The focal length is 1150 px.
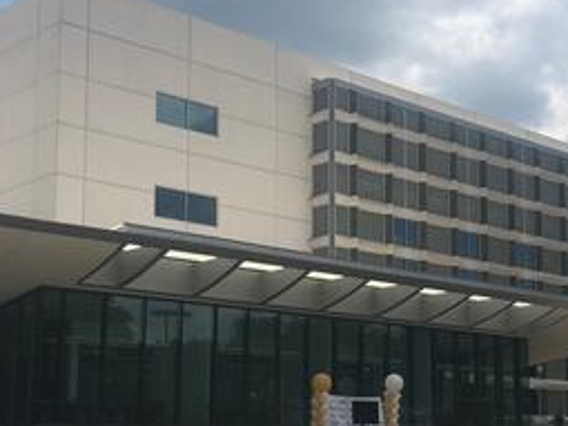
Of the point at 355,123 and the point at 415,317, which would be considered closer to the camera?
the point at 415,317

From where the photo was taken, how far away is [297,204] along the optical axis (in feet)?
202

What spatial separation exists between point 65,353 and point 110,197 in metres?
18.9

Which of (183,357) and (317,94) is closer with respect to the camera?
(183,357)

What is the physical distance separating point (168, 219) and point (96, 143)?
463cm

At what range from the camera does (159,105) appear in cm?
5456

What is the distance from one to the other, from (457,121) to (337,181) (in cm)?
1710

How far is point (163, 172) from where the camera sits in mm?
53450

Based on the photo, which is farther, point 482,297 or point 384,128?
point 384,128

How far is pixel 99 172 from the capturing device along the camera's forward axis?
168 feet

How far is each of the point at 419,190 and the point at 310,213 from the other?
13.1m

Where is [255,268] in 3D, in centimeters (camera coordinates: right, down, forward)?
(-88, 171, 3548)

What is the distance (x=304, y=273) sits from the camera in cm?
3540

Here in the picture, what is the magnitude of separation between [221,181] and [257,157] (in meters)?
3.20

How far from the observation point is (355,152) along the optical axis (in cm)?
6595

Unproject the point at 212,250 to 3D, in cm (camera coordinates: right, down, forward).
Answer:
(-199, 107, 3265)

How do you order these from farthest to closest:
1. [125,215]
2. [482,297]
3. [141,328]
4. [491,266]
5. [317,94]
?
[491,266], [317,94], [125,215], [482,297], [141,328]

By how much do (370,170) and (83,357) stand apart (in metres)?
36.9

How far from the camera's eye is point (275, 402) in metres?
37.7

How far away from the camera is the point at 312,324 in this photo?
1538 inches

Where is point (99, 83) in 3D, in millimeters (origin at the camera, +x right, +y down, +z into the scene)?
(-8200, -5719, 52646)

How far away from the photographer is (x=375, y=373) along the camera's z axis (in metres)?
40.6

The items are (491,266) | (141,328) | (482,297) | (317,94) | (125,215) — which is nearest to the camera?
(141,328)
